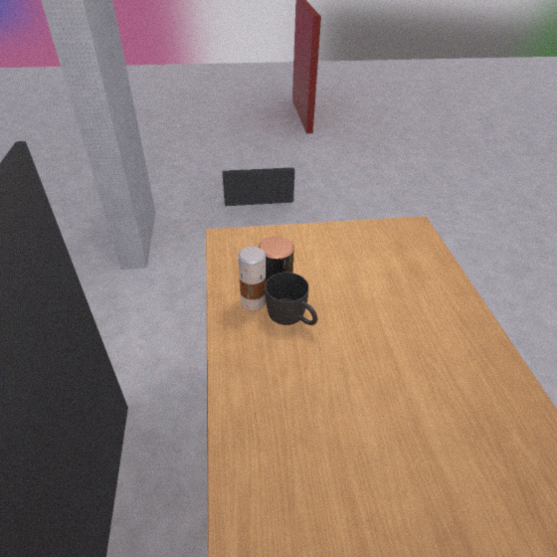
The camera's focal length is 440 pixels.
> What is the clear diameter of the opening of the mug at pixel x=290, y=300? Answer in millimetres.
84
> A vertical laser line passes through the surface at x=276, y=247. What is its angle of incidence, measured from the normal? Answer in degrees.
0
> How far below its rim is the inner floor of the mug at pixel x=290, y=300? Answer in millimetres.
68
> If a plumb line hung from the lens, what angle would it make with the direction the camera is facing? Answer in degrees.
48
